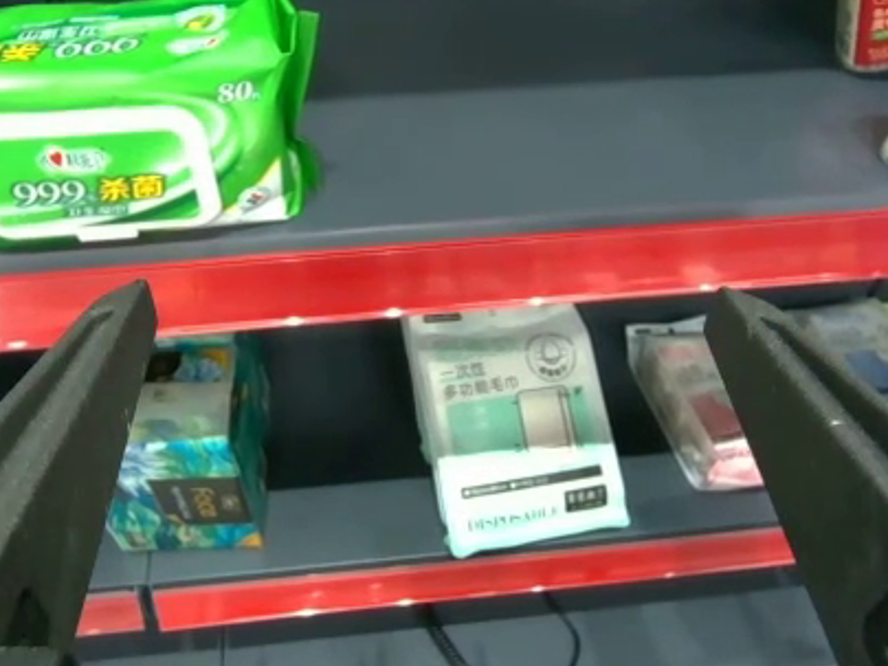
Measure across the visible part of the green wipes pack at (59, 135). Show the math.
Real size ~ 11.0 cm
Edges: (51, 5), (67, 242)
Size in pixels = sqrt((67 - 51)**2 + (242 - 5)**2) = 238 px
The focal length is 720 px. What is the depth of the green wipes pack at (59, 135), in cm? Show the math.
Distance = focal length * real size / size in pixels = 720 * 11.0 / 238 = 33.3 cm
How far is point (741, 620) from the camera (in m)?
1.023
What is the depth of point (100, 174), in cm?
32.7
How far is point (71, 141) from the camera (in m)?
0.312
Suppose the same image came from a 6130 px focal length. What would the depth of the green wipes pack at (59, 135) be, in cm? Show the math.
Distance = focal length * real size / size in pixels = 6130 * 11.0 / 238 = 283.3 cm
